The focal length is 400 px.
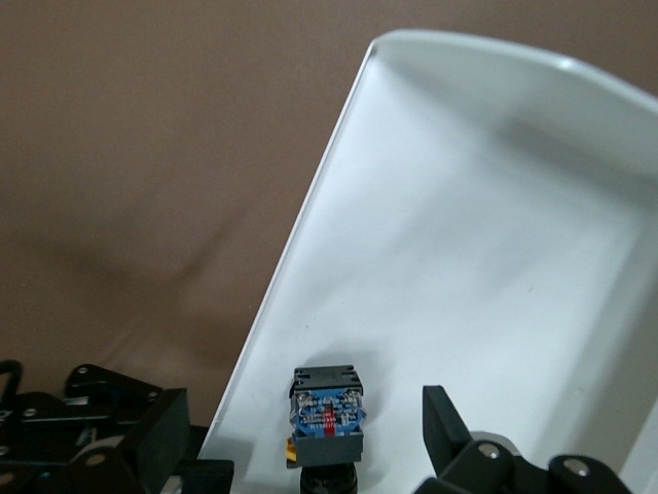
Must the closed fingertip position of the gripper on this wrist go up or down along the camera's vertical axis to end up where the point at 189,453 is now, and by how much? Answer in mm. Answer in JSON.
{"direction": "down", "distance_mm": 68}

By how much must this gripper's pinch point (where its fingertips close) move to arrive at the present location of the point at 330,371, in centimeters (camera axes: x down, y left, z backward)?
(2.0, -1.0, -9.6)

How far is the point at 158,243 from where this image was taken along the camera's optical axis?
0.29 meters

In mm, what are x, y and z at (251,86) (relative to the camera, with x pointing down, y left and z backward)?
(-115, 57, -281)

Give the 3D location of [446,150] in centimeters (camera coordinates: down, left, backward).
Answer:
(-6.4, -7.5, -25.9)

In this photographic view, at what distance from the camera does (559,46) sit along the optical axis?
0.29 meters

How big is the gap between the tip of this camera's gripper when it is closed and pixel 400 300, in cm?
12.3

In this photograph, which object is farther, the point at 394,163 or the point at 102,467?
the point at 394,163

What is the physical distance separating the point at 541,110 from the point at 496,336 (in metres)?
0.15

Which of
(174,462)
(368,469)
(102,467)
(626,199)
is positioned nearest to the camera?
(102,467)

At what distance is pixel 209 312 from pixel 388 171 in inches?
6.52

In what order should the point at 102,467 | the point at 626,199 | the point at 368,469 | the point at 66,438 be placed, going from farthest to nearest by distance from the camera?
the point at 368,469
the point at 626,199
the point at 66,438
the point at 102,467

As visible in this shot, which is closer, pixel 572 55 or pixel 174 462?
pixel 174 462

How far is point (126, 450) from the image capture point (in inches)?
4.39

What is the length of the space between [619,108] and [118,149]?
0.30 metres

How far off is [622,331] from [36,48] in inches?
17.19

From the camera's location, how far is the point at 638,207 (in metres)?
0.26

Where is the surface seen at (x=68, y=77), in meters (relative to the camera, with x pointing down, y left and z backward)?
(-0.119, 0.184, -0.275)

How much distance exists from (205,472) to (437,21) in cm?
32.9

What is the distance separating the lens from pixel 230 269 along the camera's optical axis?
11.58 inches

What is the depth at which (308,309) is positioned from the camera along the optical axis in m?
0.27

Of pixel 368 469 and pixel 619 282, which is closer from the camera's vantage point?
pixel 619 282

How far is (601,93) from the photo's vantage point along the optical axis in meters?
0.17

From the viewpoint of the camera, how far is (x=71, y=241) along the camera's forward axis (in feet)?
0.94

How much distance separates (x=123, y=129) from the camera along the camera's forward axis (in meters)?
0.28

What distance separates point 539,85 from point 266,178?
0.18 m

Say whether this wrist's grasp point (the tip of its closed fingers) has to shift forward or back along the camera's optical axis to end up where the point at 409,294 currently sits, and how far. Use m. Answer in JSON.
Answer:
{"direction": "forward", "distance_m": 0.106}
